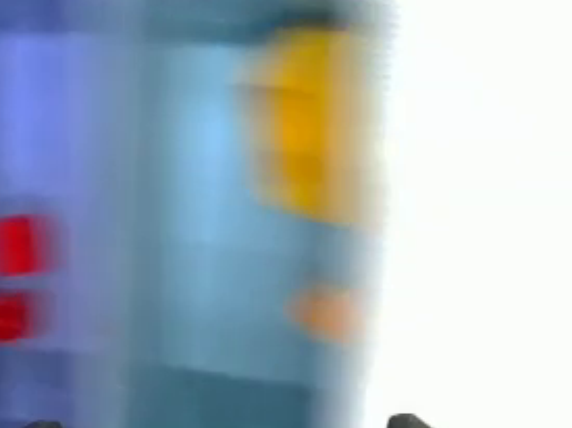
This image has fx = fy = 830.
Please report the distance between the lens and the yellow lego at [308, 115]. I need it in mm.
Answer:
It's 264 millimetres away.
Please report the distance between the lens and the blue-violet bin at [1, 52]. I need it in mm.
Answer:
It's 297 millimetres away.
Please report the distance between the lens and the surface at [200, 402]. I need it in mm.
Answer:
It's 300 millimetres away.
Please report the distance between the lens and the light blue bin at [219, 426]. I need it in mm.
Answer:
It's 300 millimetres away.
